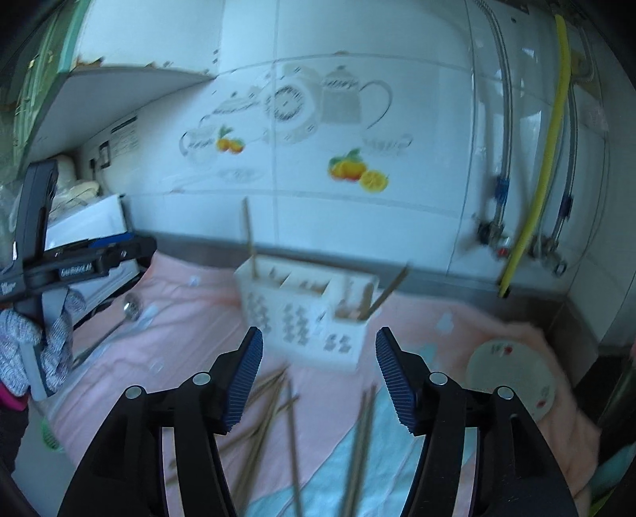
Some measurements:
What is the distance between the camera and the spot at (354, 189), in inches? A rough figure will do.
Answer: 15
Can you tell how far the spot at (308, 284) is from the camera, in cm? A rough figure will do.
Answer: 37
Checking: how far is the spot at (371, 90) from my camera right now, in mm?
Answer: 294
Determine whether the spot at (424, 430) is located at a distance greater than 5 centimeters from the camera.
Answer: Yes
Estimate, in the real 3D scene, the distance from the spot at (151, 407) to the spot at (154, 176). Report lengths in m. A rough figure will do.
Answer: 0.62
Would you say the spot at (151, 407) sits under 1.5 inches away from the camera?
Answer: No
